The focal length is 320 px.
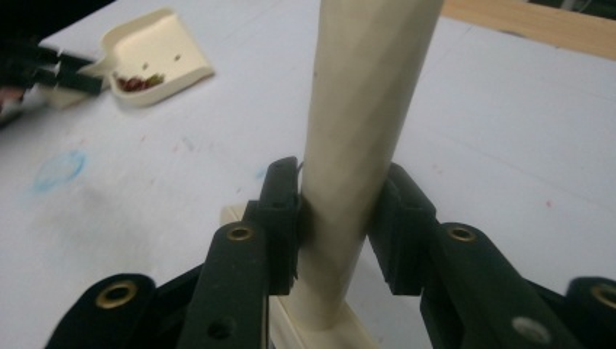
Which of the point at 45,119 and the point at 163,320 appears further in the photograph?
the point at 45,119

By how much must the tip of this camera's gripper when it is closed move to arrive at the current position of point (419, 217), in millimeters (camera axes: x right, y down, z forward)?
(18, 4, -37)

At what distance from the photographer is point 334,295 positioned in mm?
125

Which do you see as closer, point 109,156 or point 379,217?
point 379,217

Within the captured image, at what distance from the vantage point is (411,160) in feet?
0.814

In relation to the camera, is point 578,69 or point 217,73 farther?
point 217,73

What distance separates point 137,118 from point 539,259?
1.208 feet

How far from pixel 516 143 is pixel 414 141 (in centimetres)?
7.5

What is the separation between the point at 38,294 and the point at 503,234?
333 millimetres

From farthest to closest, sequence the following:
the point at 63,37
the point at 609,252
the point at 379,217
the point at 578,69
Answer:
the point at 63,37
the point at 578,69
the point at 609,252
the point at 379,217

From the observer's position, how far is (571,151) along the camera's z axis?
230 millimetres

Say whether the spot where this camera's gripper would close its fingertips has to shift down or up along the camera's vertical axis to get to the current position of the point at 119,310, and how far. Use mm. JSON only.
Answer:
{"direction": "down", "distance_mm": 17}

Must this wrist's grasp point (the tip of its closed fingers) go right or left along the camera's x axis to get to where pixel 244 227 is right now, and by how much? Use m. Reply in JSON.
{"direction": "left", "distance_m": 0.023}

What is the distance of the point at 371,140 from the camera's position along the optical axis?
0.227ft

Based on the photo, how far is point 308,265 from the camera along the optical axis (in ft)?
0.349

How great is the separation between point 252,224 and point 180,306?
0.074 ft

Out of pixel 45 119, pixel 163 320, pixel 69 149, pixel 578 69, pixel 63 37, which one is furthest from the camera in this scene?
pixel 63 37

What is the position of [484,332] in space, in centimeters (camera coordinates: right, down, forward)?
(2.7, 2.5, 4.9)

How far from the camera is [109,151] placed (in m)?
0.309

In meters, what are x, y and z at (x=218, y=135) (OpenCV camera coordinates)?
(-0.084, -0.036, 0.298)

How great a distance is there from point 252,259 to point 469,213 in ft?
0.646

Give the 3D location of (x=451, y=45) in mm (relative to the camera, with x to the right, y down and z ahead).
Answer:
(145, -129, 316)

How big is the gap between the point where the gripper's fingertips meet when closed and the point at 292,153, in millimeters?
163

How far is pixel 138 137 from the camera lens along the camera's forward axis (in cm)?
31.4

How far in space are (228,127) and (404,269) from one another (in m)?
0.254

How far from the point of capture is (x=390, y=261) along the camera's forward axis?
0.080m

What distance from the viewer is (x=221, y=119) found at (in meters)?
0.310
